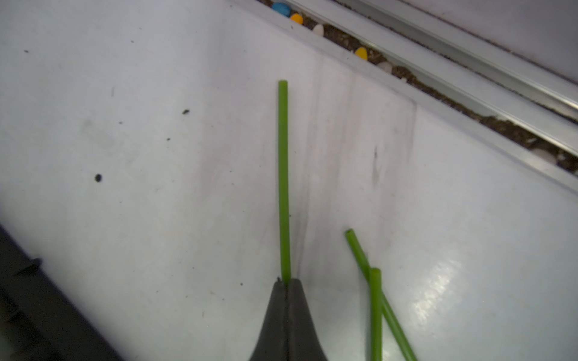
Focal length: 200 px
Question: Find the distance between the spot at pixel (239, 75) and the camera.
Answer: ~4.5 inches

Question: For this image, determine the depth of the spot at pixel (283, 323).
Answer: ~2.7 inches

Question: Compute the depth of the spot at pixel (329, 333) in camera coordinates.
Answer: ~3.9 inches

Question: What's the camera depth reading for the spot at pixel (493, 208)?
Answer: ~3.5 inches

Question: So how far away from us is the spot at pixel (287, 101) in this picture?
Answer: ~4.2 inches

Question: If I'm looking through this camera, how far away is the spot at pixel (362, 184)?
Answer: ~3.9 inches

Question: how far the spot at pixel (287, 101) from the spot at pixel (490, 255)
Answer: ~4.5 inches

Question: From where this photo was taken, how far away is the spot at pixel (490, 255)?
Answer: ~3.4 inches

